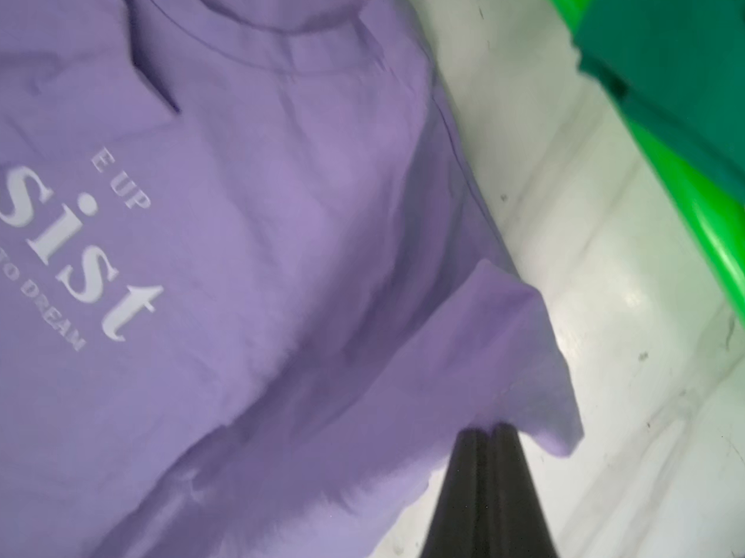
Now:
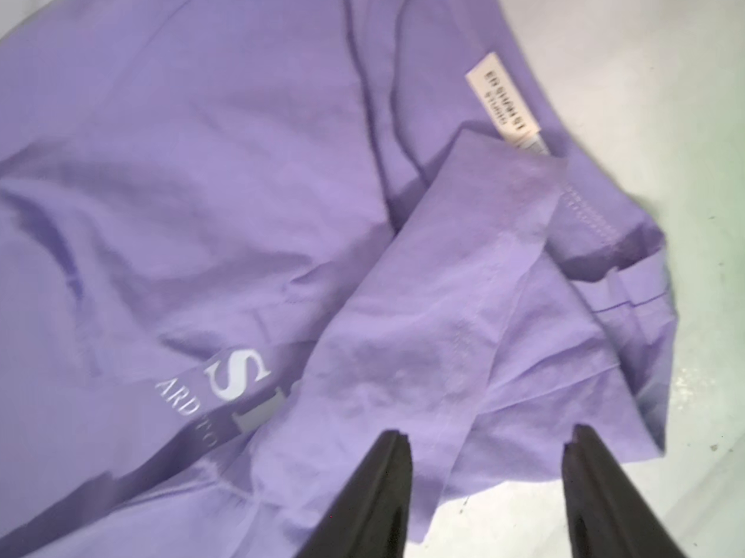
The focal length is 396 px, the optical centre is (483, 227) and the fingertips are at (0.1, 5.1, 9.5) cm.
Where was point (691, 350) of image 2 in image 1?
[465, 101]
